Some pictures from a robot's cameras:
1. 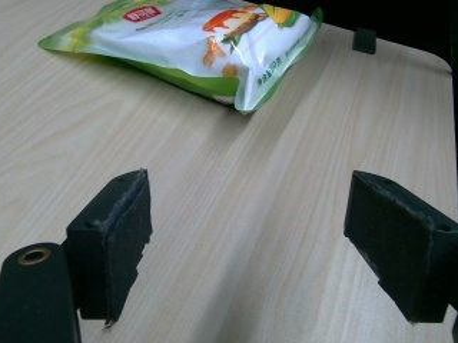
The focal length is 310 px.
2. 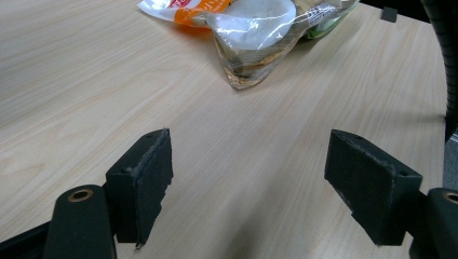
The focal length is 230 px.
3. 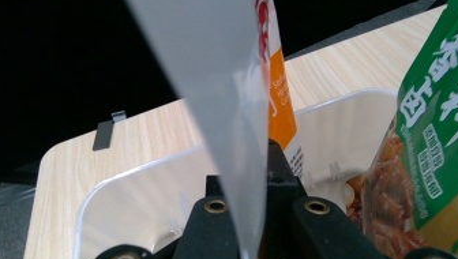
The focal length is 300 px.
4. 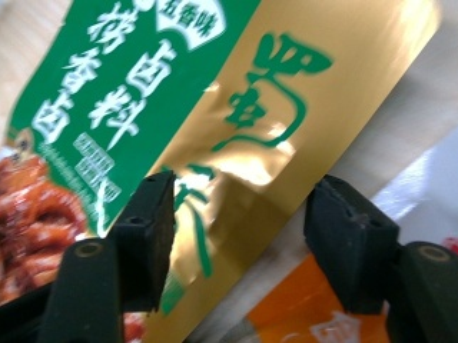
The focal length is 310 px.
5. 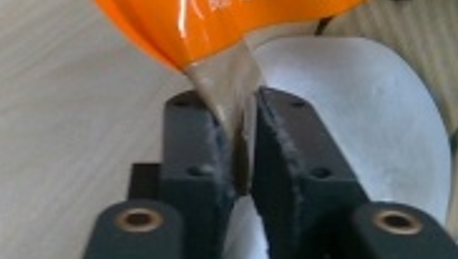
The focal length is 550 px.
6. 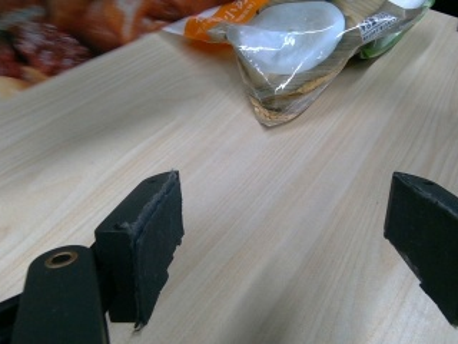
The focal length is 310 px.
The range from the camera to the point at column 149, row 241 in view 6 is 0.075m.
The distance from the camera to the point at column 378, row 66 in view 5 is 0.133m.
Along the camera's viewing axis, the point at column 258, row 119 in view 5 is 0.096m out.
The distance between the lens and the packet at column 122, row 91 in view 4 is 0.138m.
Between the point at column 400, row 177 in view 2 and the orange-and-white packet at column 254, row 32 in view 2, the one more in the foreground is the point at column 400, row 177 in view 2.
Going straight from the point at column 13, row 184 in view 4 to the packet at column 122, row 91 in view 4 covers 0.079m.
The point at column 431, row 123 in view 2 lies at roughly 0.210m from the camera.
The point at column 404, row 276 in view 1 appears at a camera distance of 0.077m.
